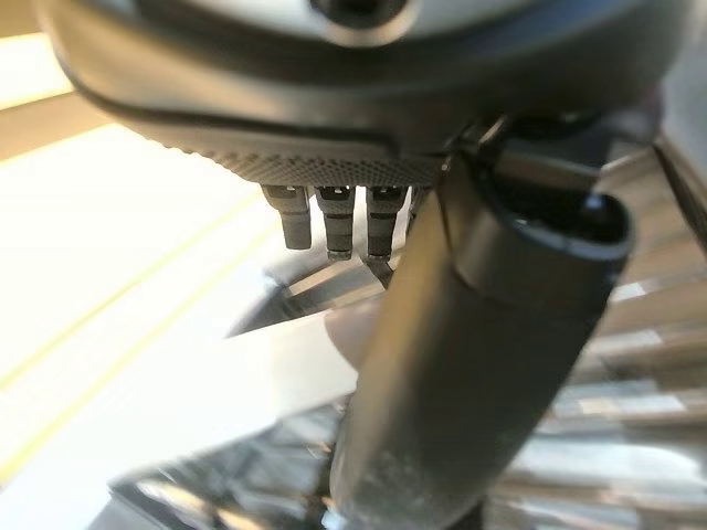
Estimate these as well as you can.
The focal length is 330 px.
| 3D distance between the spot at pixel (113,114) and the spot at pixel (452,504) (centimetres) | 11.4 |
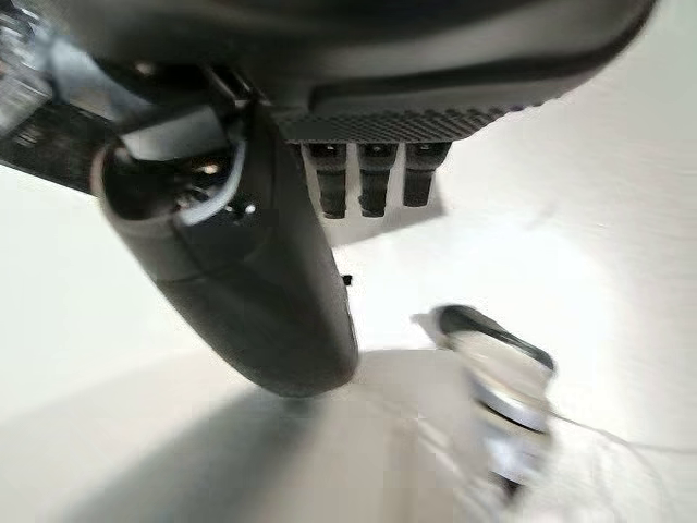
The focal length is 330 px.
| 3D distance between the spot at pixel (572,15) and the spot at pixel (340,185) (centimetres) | 11.1 |
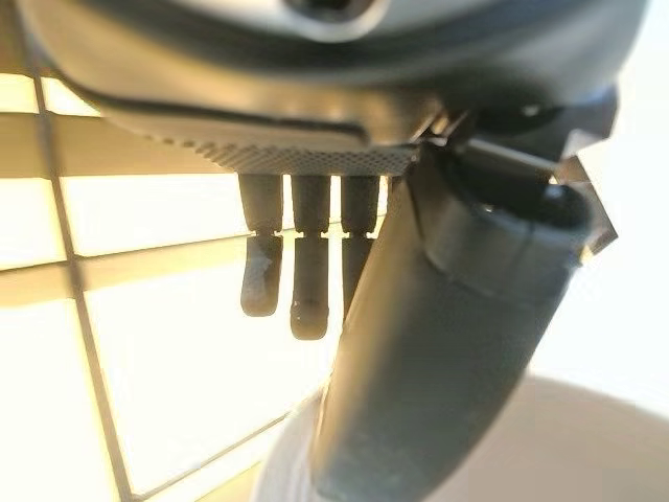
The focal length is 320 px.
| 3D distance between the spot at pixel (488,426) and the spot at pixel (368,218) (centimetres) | 7.3 |
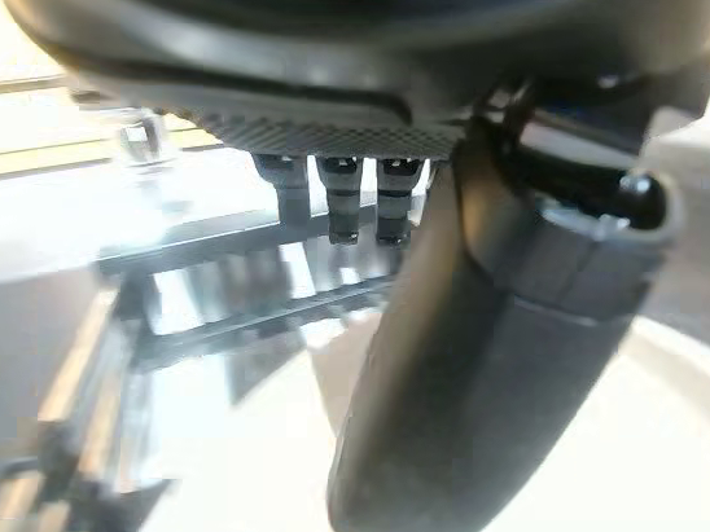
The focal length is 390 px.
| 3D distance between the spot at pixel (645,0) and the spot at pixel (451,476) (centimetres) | 7.6 |
